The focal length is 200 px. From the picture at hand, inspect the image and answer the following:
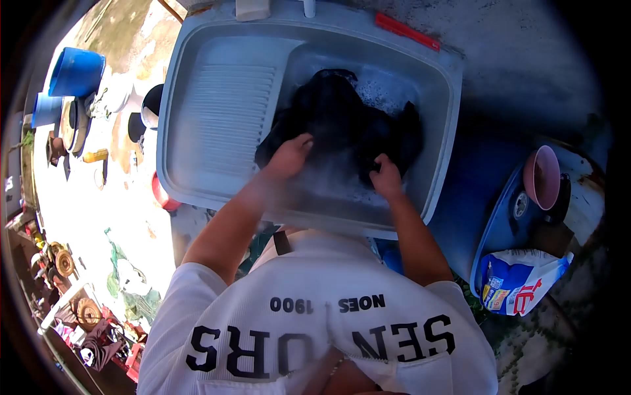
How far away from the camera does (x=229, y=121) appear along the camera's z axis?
470 millimetres

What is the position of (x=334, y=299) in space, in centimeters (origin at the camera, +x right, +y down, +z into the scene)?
(2.6, 12.6, 22.1)

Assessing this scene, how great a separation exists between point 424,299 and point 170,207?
5.730 feet

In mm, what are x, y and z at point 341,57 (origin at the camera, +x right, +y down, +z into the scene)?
(89, -419, 509)

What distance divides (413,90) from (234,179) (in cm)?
62.1

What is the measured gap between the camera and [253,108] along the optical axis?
0.469 m

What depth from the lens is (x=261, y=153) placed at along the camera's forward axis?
0.450 meters

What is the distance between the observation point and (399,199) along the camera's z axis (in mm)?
449

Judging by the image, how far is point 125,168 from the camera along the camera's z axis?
1434 mm

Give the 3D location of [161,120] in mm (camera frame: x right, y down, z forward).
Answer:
(-411, -206, 411)

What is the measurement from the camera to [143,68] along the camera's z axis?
1.168 m

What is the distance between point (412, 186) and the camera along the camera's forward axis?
57.6 centimetres

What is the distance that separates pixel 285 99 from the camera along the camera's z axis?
560mm

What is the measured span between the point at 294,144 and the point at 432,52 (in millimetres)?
449

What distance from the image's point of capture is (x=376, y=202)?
635mm

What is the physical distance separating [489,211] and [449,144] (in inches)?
9.47
